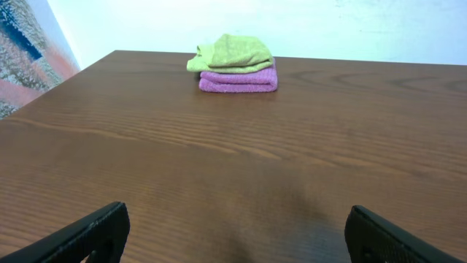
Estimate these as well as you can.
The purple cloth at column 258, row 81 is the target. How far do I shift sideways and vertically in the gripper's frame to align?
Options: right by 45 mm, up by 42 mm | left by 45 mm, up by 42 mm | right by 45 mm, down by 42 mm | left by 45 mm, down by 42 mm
right by 45 mm, down by 42 mm
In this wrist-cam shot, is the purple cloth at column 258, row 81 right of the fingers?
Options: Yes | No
Yes
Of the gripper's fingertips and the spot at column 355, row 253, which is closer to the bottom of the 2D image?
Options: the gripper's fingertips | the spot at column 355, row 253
the spot at column 355, row 253
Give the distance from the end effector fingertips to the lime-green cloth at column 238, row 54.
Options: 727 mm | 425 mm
425 mm
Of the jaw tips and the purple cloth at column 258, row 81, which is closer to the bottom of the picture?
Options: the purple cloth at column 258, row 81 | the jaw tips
the jaw tips
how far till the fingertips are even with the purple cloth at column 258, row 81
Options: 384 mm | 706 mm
384 mm
